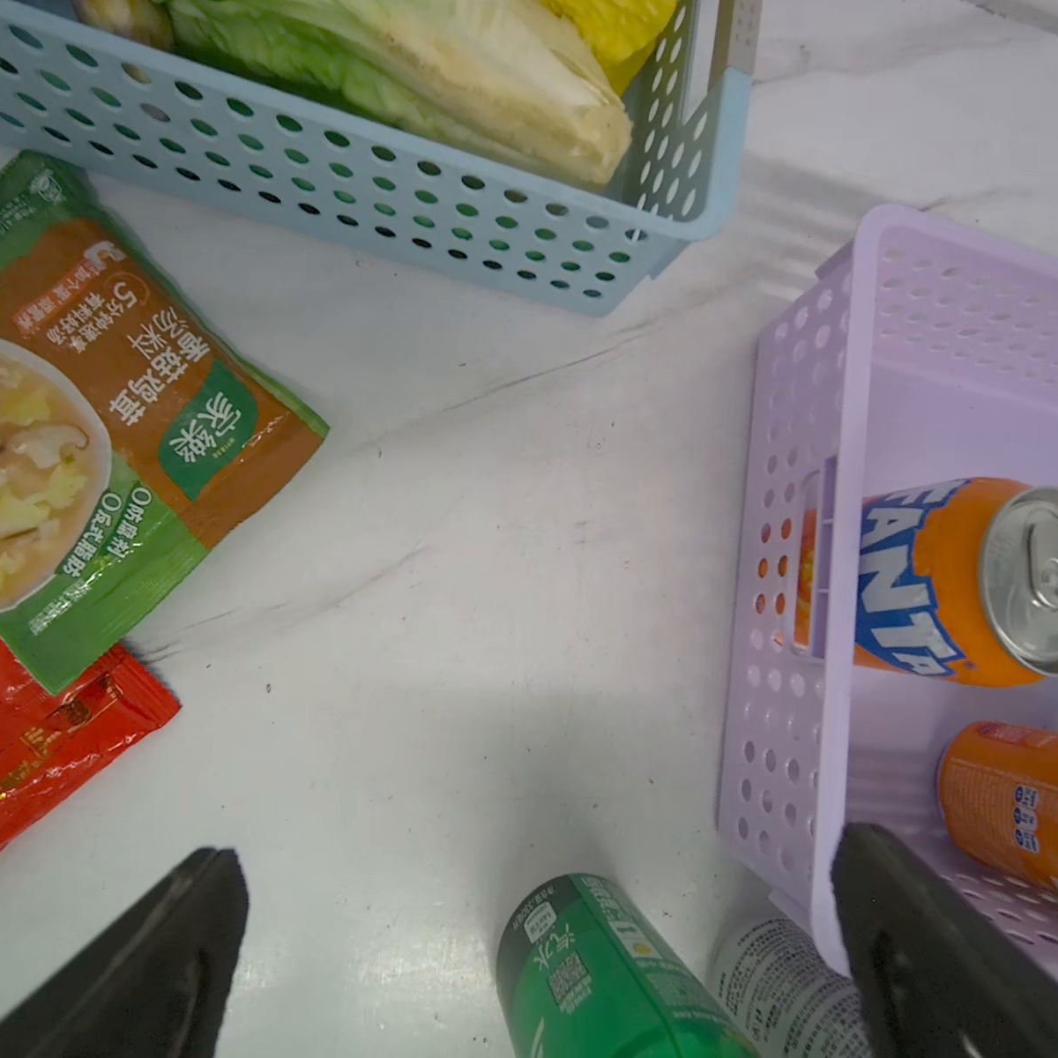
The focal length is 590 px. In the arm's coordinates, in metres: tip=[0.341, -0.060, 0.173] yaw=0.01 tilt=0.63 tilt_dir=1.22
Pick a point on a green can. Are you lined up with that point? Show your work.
Green can: at (601, 994)
Going straight down, the gripper lands at: (409, 708)
Offset right in the picture ≈ 0.051 m
Offset up in the picture ≈ -0.070 m
Picture right, in the arm's axes = (cos(yaw), sin(yaw)) = (cos(0.01), sin(0.01)) = (1.000, 0.010)
Picture up, in the arm's axes = (-sin(yaw), cos(yaw)) = (-0.010, 1.000)
Move = offset right * picture right + offset up * picture up = 0.051 * (1.000, 0.010) + (-0.070) * (-0.010, 1.000) = (0.052, -0.069) m
New position = tip + move = (0.341, -0.060) + (0.052, -0.069) = (0.393, -0.129) m
Distance to move = sqrt(0.052^2 + (-0.069)^2) = 0.086 m
Lined up (within 0.02 m)? 0.086 >= 0.02, so no
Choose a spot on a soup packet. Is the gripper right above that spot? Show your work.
Soup packet: at (66, 435)
Going straight down, the gripper lands at: (409, 708)
Offset right in the picture ≈ -0.124 m
Offset up in the picture ≈ 0.096 m
Picture right, in the arm's axes = (cos(yaw), sin(yaw)) = (cos(0.01), sin(0.01)) = (1.000, 0.010)
Picture up, in the arm's axes = (-sin(yaw), cos(yaw)) = (-0.010, 1.000)
Move = offset right * picture right + offset up * picture up = -0.124 * (1.000, 0.010) + 0.096 * (-0.010, 1.000) = (-0.125, 0.095) m
New position = tip + move = (0.341, -0.060) + (-0.125, 0.095) = (0.216, 0.035) m
Distance to move = sqrt((-0.125)^2 + 0.095^2) = 0.157 m
Lined up (within 0.02 m)? 0.157 >= 0.02, so no
